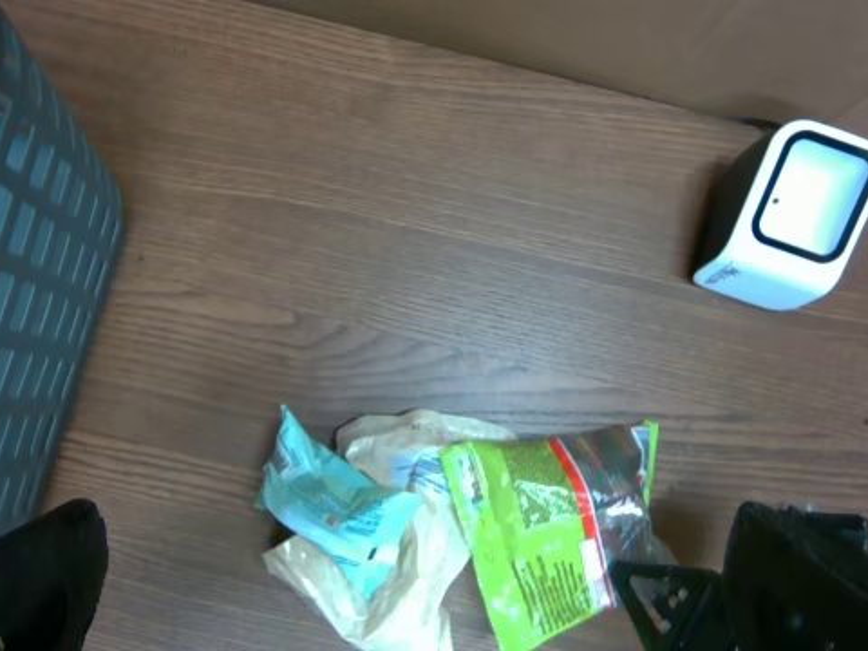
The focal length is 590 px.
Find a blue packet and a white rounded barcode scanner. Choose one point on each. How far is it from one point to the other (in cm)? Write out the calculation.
Blue packet: pixel (351, 514), depth ≈ 37.0 cm
White rounded barcode scanner: pixel (796, 192), depth ≈ 42.4 cm
Gap in the image plane ≈ 38.5 cm
Depth gap = 42.4 − 37.0 = 5.4 cm
Straight-line distance = √(gap in the image plane² + depth gap²) = √(38.5² + 5.4²) = 38.9 cm
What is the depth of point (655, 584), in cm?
37.7
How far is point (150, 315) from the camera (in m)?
0.45
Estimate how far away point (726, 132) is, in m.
0.51
